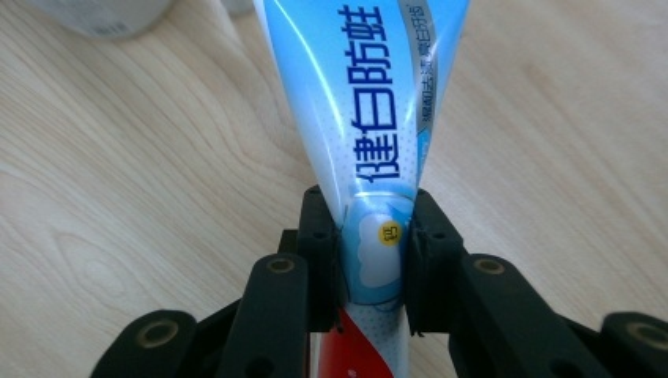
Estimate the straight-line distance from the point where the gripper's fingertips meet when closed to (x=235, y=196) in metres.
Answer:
0.085

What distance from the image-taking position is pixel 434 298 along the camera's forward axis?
0.079 meters

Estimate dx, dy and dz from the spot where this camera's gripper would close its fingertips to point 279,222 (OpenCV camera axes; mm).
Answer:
(-36, 9, 62)

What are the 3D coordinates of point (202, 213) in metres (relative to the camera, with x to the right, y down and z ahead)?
(-0.066, 0.012, 0.173)

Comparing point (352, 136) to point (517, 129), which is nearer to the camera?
point (352, 136)

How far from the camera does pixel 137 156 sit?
6.79 inches

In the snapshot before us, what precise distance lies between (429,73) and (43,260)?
20.1cm

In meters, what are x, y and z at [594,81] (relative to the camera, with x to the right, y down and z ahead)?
(0.137, -0.057, 0.177)

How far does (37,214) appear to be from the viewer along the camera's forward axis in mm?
171

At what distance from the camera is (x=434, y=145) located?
176 millimetres

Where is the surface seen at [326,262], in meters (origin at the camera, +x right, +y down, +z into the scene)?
(-0.001, 0.017, 0.079)

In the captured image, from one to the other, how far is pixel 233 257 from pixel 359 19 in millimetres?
132

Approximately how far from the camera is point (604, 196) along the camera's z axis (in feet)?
0.582

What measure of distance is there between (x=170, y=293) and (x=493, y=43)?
209mm

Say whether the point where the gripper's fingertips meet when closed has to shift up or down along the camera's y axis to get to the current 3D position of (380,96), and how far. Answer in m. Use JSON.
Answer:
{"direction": "up", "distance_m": 0.030}

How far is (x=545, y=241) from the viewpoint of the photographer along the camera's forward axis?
177mm

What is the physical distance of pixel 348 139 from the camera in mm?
81

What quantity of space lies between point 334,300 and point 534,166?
0.146 meters

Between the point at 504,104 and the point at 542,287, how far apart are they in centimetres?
9.7

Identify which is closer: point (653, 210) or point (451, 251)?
point (451, 251)

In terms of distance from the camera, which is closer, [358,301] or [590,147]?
[358,301]

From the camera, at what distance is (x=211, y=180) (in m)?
0.173

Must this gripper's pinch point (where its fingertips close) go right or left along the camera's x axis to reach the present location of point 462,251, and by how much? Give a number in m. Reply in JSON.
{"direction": "right", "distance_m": 0.020}

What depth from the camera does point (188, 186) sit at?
0.173 metres

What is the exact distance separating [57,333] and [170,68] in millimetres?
145
